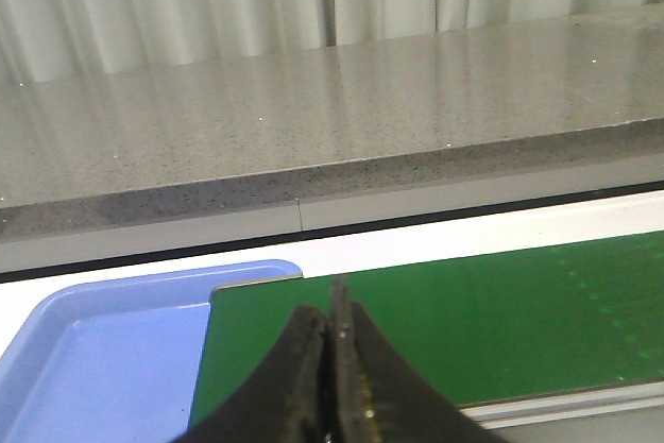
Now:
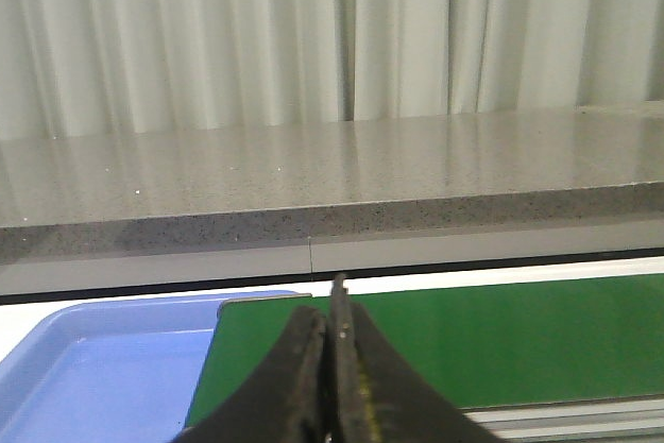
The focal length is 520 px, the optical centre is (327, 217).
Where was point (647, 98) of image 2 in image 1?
[644, 0]
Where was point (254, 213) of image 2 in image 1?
[238, 178]
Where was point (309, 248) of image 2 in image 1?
[298, 207]
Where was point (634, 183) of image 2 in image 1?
[629, 121]
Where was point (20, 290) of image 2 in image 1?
[9, 269]
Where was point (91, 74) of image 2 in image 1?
[50, 13]
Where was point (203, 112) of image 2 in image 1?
[175, 47]
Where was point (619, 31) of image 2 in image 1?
out of view
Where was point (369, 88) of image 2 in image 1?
[350, 11]
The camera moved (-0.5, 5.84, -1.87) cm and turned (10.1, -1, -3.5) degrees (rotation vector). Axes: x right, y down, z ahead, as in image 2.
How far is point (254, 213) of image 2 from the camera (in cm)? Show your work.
Match in image 1: (238, 178)
Lens distortion: small
Without the rotation = (238, 178) rotated by (-10.1, 1, 3.5) degrees = (247, 265)
Disparity in y = 265 - 213 = 52 px
Pixels from centre = 265 - 217 = 48 px
Depth = (focal length × move down - pixels from centre × move ahead) / disparity = (520 × 5.84 - 48 × (-1.87)) / 52 = (3036.8 - (-89.76)) / 52 = 3126.56 / 52 = 60.1 cm
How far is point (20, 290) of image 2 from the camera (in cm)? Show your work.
Match in image 1: (9, 269)
Lens distortion: small
Without the rotation = (9, 269) rotated by (-10.1, 1, 3.5) degrees = (6, 343)
Disparity in y = 343 - 290 = 53 px
Pixels from centre = 343 - 217 = 126 px
Depth = (focal length × move down - pixels from centre × move ahead) / disparity = (520 × 5.84 - 126 × (-1.87)) / 53 = (3036.8 - (-235.62)) / 53 = 3272.42 / 53 = 61.7 cm
